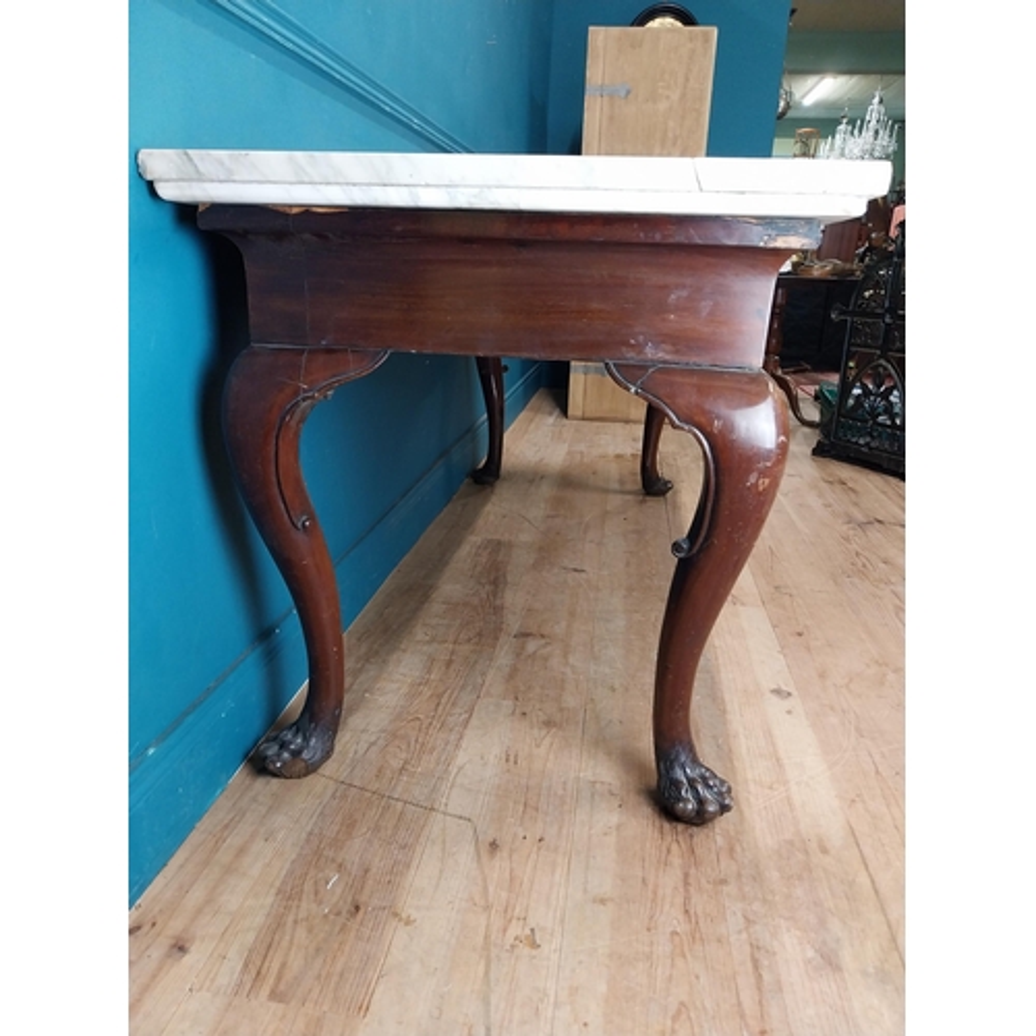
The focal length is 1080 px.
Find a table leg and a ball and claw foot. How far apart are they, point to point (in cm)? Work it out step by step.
Table leg: pixel (707, 548), depth ~ 123.9 cm
Ball and claw foot: pixel (295, 751), depth ~ 139.6 cm
Gap across the image ~ 57.3 cm
Depth gap = 139.6 - 123.9 = 15.7 cm
Distance = sqrt(gap across the image**2 + depth gap**2) = sqrt(57.3**2 + 15.7**2) = 59.4 cm
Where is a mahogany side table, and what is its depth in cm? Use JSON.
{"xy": [531, 301], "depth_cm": 117.8}
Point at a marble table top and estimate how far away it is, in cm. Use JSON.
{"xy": [523, 181], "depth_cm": 106.4}
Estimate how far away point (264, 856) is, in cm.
125.3
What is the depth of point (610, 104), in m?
3.61
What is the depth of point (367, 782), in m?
1.39
